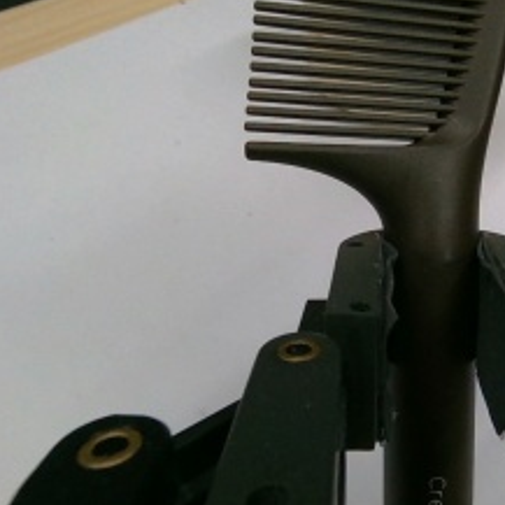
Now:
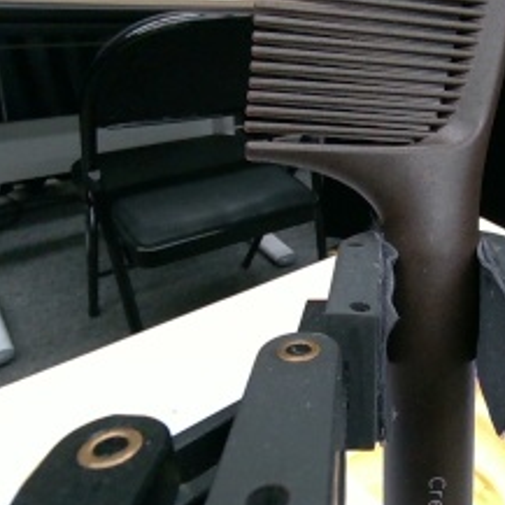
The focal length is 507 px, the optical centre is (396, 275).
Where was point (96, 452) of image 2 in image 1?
on the gripper
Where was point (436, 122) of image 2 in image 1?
moved
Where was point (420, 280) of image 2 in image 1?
moved
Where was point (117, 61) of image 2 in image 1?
out of view
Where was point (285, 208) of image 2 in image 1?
out of view
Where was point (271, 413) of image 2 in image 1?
on the gripper
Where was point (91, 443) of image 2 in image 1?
on the gripper
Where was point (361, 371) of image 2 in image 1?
on the gripper
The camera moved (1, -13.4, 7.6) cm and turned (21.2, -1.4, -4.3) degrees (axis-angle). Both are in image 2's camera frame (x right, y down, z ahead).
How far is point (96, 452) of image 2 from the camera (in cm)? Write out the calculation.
In image 1: it moves with the camera, so can't triangulate
Depth by eye: about 6.0 cm
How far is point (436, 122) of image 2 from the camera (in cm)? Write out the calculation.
In image 1: it moved, so can't triangulate
Depth by eye: about 10.0 cm
